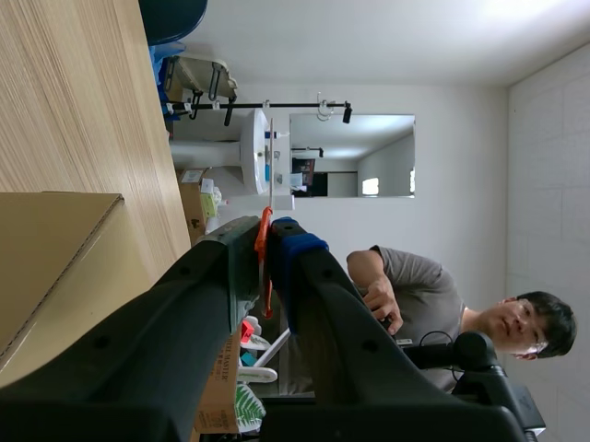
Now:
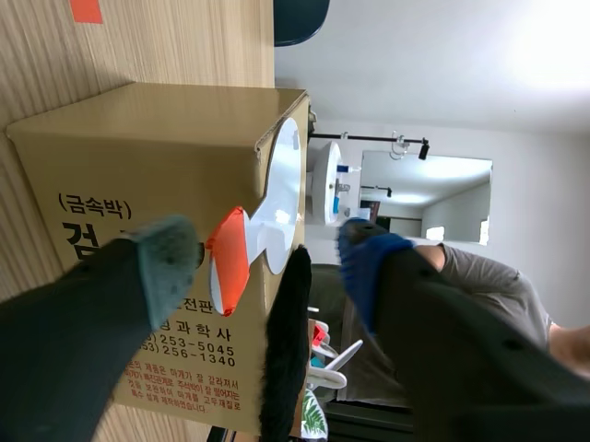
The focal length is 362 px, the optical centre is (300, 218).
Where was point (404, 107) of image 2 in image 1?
[326, 67]
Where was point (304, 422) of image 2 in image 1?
[241, 417]
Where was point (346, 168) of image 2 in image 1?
[274, 134]
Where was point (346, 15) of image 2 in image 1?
out of view
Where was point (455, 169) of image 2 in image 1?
[381, 126]
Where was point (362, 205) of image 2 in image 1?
[295, 169]
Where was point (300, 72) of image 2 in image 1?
[212, 35]
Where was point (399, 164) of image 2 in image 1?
[328, 123]
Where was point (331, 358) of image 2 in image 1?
[262, 351]
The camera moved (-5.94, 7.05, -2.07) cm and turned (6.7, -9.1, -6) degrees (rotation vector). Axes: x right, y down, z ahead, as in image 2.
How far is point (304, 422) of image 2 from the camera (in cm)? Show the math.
Same point in image 1: (241, 417)
Lens distortion: small
Corrected for the turn = (241, 417) rotated by (-6.7, 9.1, 6) degrees = (273, 467)
Disparity in y = 467 - 422 = 45 px
Pixels from centre = 467 - 218 = 249 px
Depth = (focal length * move down - pixels from centre * move ahead) / disparity = (362 * 7.05 - 249 * (-2.07)) / 45 = (2552.1 - (-515.43)) / 45 = 3067.53 / 45 = 68.2 cm
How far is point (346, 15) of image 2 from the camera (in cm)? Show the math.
Same point in image 1: out of view, so can't triangulate
Depth by eye ~ 154.1 cm
